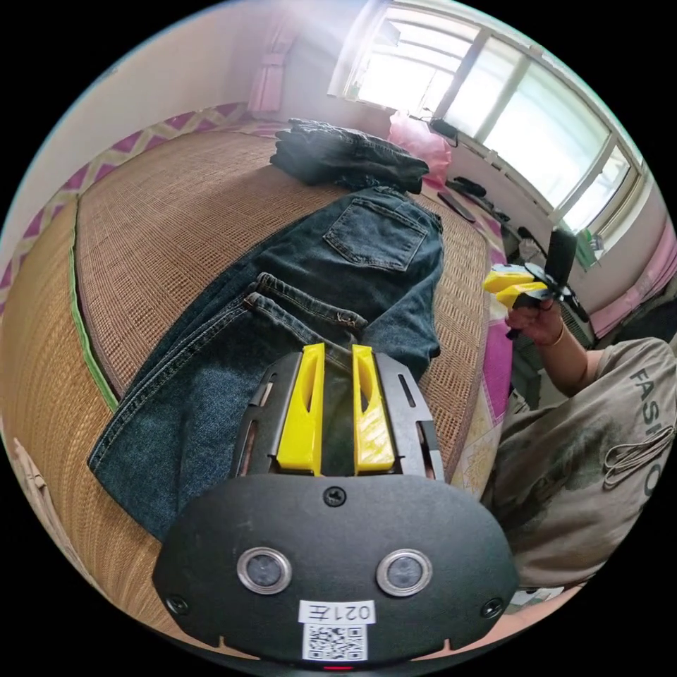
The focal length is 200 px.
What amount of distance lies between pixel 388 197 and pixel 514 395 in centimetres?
72.8

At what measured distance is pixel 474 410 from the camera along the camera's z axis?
0.329 meters

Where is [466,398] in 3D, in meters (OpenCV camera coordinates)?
(0.244, 0.103, 0.332)

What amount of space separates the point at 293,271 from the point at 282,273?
0.062 feet

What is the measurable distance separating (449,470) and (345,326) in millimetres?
288

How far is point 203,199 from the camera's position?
0.383 m

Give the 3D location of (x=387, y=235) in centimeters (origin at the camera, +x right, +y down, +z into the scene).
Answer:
(10.3, -23.9, 39.1)

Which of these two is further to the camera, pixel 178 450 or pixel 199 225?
pixel 199 225

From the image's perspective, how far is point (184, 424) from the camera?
18.5cm

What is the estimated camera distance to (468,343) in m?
0.394

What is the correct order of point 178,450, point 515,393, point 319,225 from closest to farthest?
point 178,450
point 319,225
point 515,393

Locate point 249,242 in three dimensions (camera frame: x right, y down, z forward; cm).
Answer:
(-18.2, -20.5, 34.6)

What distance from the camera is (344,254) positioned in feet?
1.113

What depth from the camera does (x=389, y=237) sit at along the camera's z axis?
0.389 meters

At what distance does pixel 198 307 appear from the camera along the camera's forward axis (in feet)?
0.822

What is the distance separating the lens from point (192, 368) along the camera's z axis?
0.697ft

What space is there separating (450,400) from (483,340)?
206 millimetres

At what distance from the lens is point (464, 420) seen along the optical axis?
0.309m

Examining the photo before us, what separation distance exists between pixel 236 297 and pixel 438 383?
366mm

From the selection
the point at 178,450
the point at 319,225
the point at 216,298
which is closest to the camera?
the point at 178,450

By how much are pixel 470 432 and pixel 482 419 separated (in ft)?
0.165

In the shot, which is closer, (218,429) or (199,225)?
(218,429)
